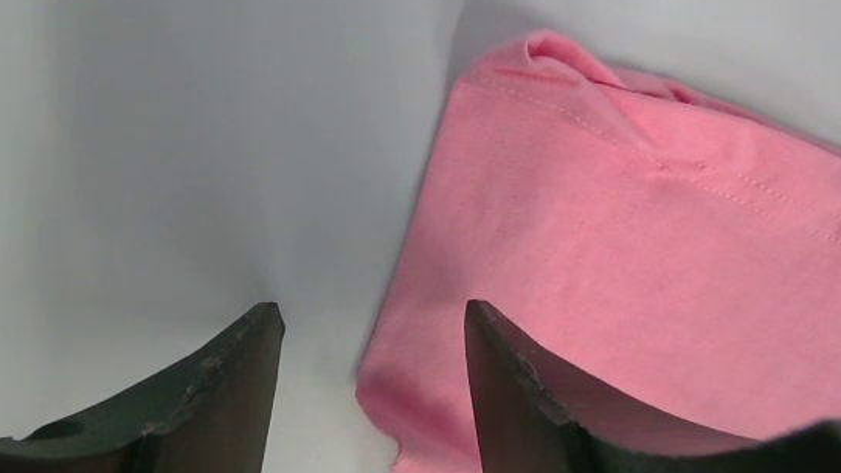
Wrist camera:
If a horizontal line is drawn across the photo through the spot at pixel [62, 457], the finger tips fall above it.
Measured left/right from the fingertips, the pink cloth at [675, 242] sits 8.0 cm right.
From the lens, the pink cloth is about 15.9 cm away.
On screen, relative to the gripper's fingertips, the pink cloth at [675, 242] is higher.
